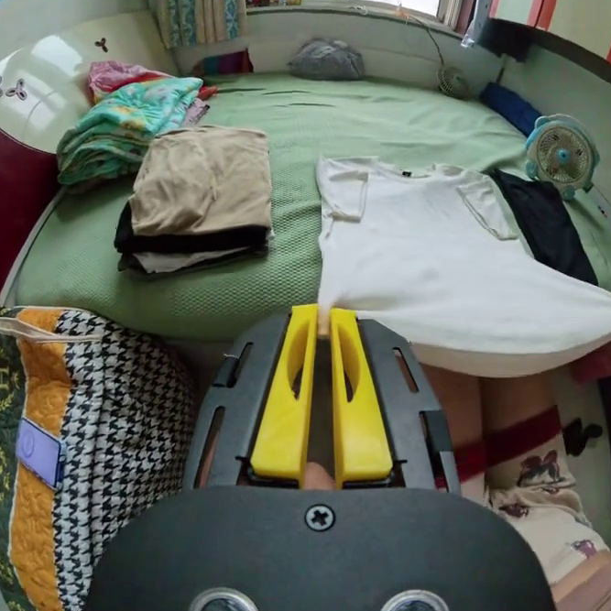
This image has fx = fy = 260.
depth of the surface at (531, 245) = 18 inches
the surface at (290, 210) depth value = 20 inches
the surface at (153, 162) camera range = 17 inches
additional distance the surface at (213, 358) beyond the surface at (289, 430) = 22 inches
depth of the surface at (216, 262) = 18 inches
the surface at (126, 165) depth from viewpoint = 22 inches
